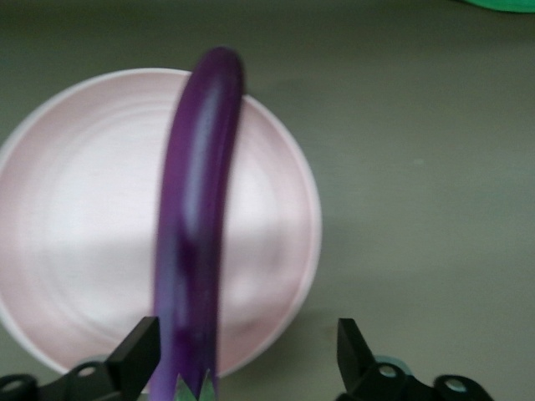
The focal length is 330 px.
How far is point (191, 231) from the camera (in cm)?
17.8
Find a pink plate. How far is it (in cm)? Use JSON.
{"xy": [80, 163], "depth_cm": 20.9}
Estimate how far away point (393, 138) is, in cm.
24.9
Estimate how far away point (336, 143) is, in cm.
24.2
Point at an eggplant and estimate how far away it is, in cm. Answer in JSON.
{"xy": [205, 123], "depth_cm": 18.3}
